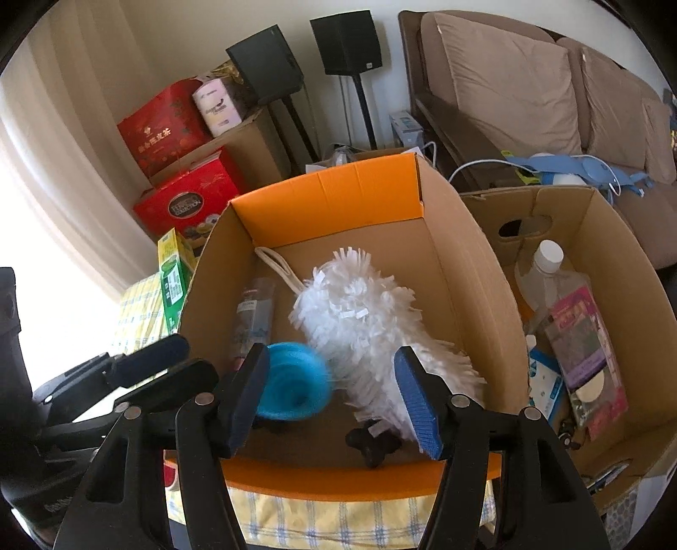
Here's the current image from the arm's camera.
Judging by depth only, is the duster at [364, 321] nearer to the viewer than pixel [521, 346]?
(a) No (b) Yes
a

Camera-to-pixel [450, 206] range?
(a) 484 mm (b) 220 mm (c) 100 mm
b

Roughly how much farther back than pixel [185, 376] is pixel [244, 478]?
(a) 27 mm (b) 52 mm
a

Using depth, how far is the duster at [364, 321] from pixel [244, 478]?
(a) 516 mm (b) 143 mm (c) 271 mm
b

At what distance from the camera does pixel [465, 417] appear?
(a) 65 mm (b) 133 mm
a

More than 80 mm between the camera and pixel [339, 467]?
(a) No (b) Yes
b

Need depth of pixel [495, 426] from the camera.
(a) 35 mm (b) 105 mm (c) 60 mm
c

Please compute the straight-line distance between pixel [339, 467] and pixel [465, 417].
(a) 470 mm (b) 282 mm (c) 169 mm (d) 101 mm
c

